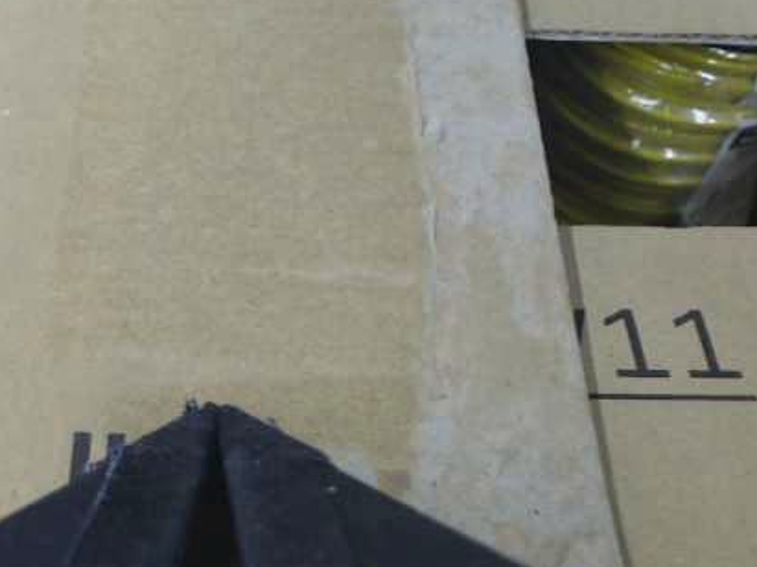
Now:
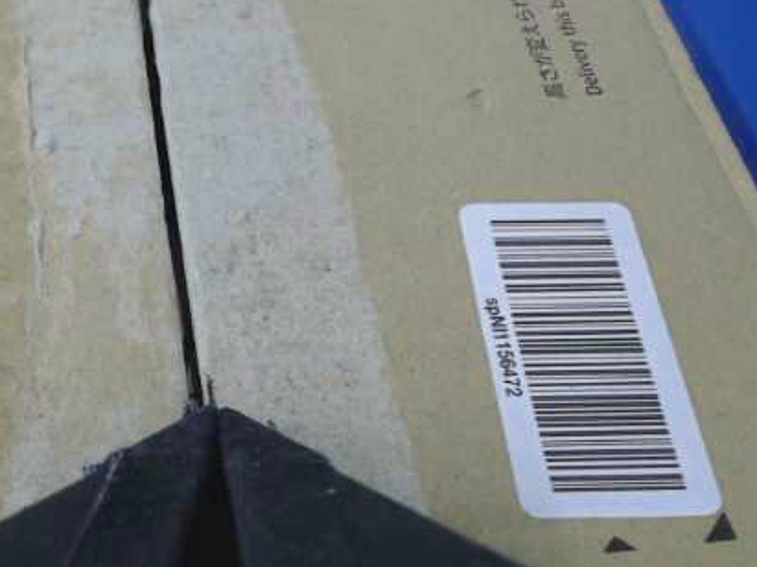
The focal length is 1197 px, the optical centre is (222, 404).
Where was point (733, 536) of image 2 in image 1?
out of view
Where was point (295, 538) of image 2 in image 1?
on the gripper
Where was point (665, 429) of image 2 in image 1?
out of view
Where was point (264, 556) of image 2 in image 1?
on the gripper
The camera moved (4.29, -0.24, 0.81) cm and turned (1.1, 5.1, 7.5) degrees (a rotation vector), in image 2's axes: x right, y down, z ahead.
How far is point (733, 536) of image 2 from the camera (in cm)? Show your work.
Same point in image 1: out of view, so can't triangulate
Estimated depth ≈ 16.5 cm
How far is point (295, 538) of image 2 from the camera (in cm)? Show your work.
Same point in image 1: it moves with the camera, so can't triangulate
Estimated depth ≈ 11.0 cm
